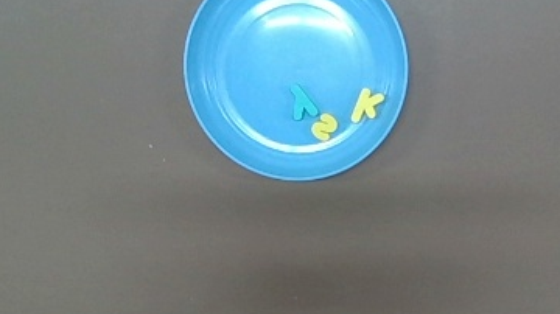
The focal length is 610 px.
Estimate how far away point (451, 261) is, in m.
0.584
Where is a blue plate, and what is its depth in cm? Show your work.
Position in the image: (296, 62)
Opposite edges: (184, 66), (406, 66)
Size in pixels = 406 - 184 = 222 px
Real size: about 19.6 cm
Distance = focal length * real size / size in pixels = 610 * 19.6 / 222 = 53.9 cm
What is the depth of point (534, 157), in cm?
56.6
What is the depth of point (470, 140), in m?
0.564
